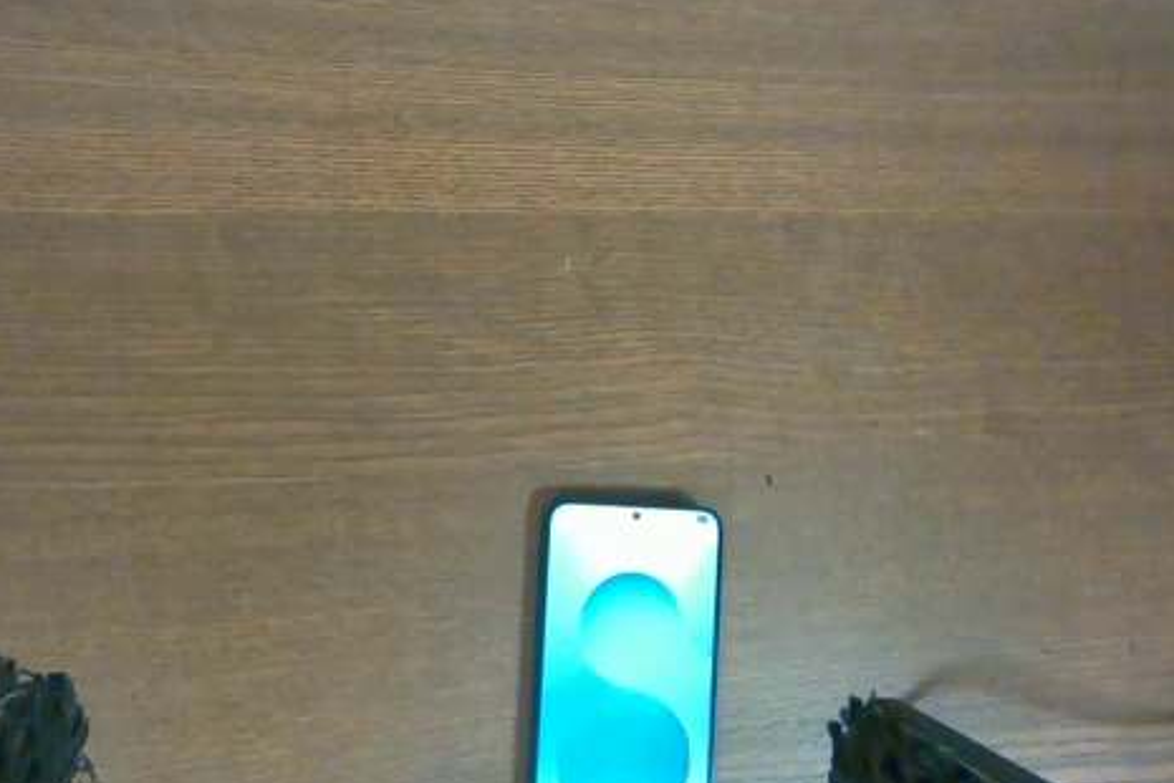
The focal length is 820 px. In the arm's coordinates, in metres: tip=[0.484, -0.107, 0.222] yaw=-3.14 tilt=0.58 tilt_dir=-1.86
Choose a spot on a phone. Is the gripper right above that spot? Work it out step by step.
Phone: pixel (629, 607)
Going straight down, the gripper lands at: (363, 587)
Error right in the picture ≈ 0.106 m
Error up in the picture ≈ -0.008 m
Picture right, in the arm's axes = (cos(yaw), sin(yaw)) = (cos(-3.14), sin(-3.14)) = (-1.000, -0.002)
Picture up, in the arm's axes = (-sin(yaw), cos(yaw)) = (0.002, -1.000)
Move = error right · picture right + error up · picture up = 0.106 · (-1.000, -0.002) + (-0.008) · (0.002, -1.000) = (-0.106, 0.008) m
New position = tip + move = (0.484, -0.107) + (-0.106, 0.008) = (0.378, -0.099) m
Distance to move = √((-0.106)² + 0.008²) = 0.106 m
Lined up (within 0.02 m)? 0.106 ≥ 0.02, so no
